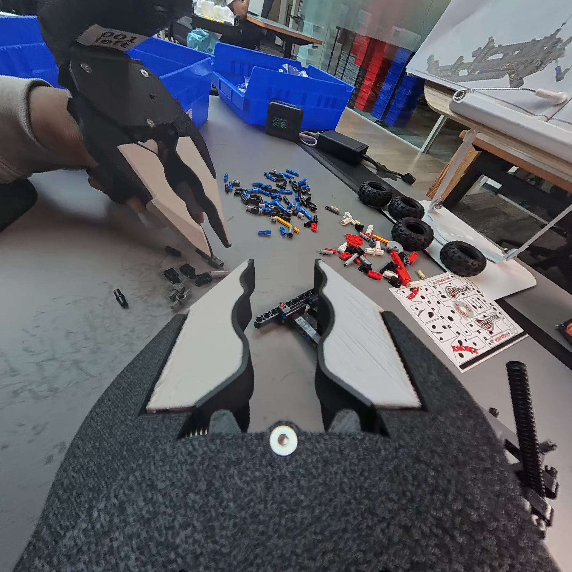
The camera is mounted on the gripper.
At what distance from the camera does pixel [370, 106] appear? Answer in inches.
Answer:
172.7
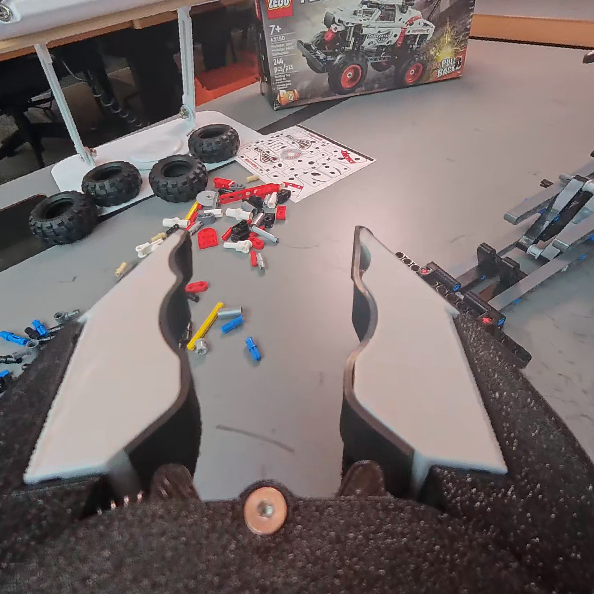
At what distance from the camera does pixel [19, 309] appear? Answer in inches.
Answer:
10.8
